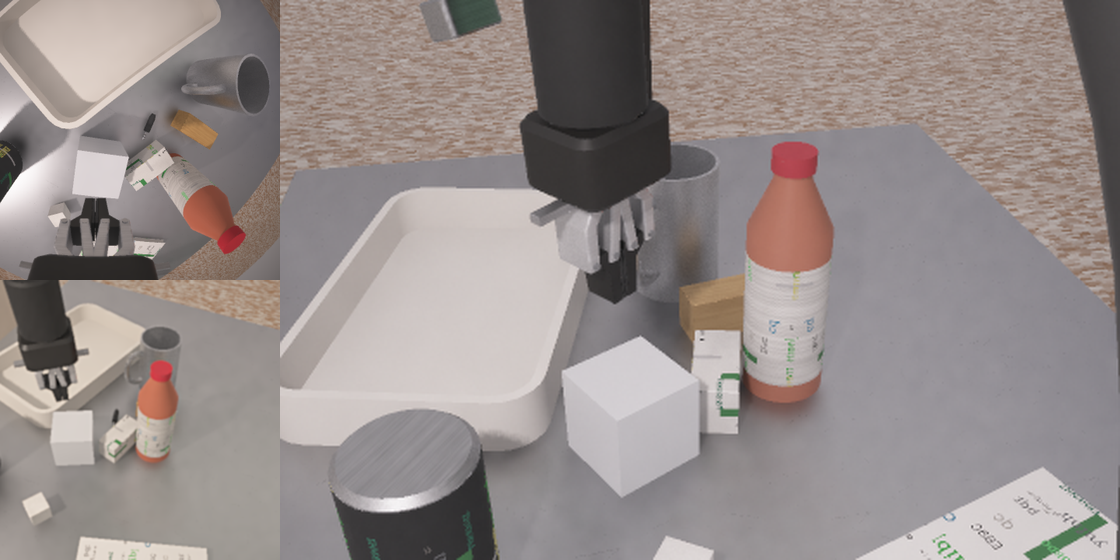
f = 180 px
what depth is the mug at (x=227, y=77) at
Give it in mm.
Looks like 187 millimeters.
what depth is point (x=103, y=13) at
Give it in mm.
Looks like 211 millimeters.
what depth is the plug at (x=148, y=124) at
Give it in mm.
Looks like 273 millimeters.
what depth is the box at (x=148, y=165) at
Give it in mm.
Looks like 261 millimeters.
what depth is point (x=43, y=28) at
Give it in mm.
Looks like 193 millimeters.
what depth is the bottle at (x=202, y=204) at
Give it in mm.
Looks like 188 millimeters.
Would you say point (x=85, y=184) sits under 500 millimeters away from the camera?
Yes
